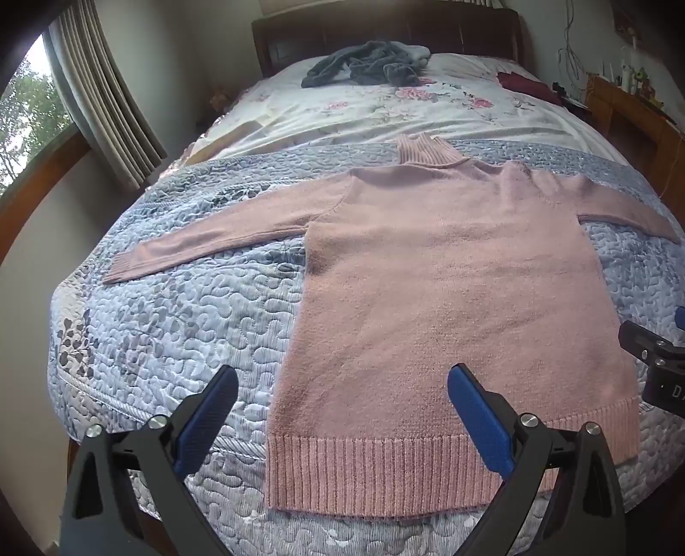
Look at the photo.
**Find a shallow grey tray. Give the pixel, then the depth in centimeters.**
not found

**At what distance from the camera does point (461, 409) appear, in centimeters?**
9.7 cm

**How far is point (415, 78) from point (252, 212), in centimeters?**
93.7 cm

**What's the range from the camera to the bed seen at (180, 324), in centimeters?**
30.7 cm

